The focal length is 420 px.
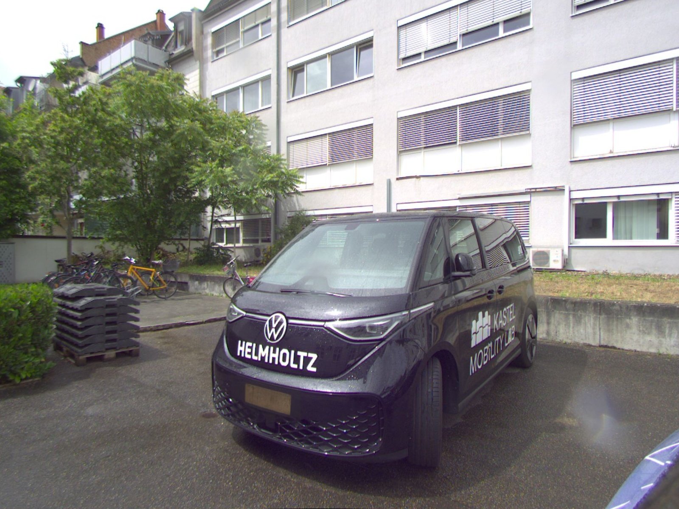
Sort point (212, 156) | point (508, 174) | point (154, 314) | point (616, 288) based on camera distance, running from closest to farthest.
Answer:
1. point (616, 288)
2. point (154, 314)
3. point (508, 174)
4. point (212, 156)

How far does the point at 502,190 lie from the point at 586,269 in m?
2.98

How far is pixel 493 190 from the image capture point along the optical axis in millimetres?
12686

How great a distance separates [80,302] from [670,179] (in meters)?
12.5

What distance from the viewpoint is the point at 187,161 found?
13822mm

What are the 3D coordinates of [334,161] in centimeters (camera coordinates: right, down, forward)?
(-21, -346, 1633)

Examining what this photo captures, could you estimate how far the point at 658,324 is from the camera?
20.0ft

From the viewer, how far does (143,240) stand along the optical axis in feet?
48.1

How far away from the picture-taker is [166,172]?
13990mm

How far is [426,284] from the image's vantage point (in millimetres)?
3105

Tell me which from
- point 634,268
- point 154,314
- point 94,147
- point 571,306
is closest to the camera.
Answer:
point 571,306

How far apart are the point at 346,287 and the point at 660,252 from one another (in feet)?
34.8

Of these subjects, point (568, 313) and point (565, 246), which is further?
point (565, 246)

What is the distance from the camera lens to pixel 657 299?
6370 millimetres

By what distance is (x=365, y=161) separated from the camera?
15.6 m

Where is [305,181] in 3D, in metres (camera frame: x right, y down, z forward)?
(-1.20, -2.48, 14.76)

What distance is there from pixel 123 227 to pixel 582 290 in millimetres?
14456

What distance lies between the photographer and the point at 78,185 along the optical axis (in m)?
12.4

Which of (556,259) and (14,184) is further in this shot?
(14,184)

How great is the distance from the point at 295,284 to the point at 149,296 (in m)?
9.81

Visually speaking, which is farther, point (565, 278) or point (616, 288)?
point (565, 278)

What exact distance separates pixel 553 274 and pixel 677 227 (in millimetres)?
3023

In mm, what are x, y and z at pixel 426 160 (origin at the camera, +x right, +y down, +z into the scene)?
(2888, -3014, 14170)
